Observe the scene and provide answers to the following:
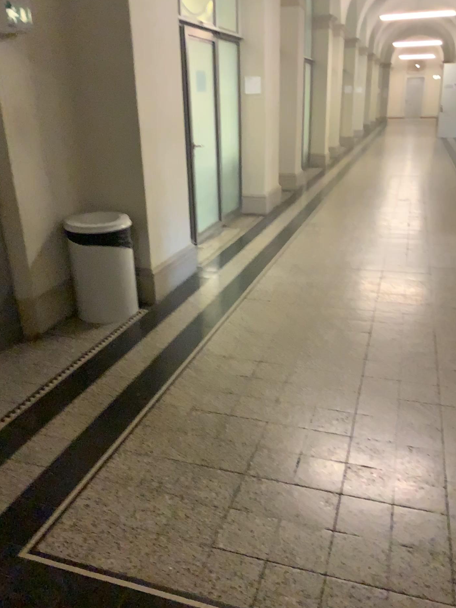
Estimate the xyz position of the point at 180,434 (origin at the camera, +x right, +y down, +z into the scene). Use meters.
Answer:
(-0.23, 0.62, 2.51)

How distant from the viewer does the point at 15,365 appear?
3.21 m

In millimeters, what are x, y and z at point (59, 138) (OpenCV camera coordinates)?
(-1168, -1145, 3620)

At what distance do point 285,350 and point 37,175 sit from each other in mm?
1989

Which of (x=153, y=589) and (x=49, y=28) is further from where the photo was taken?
(x=49, y=28)

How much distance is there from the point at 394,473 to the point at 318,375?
869 millimetres

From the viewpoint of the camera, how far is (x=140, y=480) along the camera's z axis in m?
2.20

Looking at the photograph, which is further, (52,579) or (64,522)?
(64,522)

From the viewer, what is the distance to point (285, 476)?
2211 mm

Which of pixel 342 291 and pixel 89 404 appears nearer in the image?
pixel 89 404

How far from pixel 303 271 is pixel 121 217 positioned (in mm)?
1776

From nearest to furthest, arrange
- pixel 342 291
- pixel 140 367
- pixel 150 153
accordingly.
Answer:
pixel 140 367 < pixel 150 153 < pixel 342 291

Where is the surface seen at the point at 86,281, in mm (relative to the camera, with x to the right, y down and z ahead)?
(-1000, -158, 3700)

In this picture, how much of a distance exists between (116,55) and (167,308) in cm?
182

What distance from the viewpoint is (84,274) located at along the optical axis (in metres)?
3.69

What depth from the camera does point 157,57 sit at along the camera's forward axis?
388cm

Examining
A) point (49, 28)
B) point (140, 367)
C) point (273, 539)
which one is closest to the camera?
point (273, 539)

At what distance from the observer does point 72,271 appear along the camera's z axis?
3.76 meters

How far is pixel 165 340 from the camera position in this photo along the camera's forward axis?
3470 millimetres

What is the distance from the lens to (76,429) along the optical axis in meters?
2.56

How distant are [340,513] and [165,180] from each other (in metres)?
2.97

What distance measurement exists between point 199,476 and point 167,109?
116 inches

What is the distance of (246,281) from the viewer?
14.8 feet
